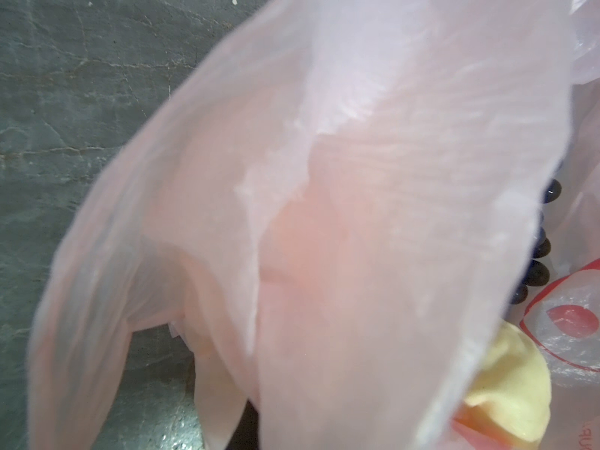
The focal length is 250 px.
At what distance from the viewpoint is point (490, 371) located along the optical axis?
123 millimetres

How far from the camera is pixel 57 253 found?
0.099 meters

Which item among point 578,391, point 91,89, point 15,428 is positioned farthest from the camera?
point 578,391

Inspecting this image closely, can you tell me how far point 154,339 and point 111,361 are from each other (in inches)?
0.67

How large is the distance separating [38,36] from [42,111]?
0.036 m

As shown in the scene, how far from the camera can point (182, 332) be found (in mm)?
116

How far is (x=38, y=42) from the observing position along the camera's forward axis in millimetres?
106

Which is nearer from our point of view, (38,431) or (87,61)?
(38,431)

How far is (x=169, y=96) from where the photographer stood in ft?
0.425

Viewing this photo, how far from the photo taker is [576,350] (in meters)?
0.165

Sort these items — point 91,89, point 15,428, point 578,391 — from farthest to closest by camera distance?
point 578,391
point 91,89
point 15,428

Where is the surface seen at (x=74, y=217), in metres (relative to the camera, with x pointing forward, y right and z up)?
(0.103, -0.100, 0.003)

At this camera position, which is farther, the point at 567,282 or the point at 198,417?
the point at 567,282

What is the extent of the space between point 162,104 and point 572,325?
26.8 cm

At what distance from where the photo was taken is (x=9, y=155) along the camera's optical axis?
0.096 metres

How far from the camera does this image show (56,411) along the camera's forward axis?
9.3cm

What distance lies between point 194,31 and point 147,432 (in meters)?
0.194

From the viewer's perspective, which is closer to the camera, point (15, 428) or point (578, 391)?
point (15, 428)

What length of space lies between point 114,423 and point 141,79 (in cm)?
15.0

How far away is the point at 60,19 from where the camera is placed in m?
0.111

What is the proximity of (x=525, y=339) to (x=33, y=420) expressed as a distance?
0.214 metres

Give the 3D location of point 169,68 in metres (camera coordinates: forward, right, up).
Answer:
(0.132, -0.073, 0.082)

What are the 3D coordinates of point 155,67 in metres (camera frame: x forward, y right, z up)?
(0.129, -0.079, 0.080)
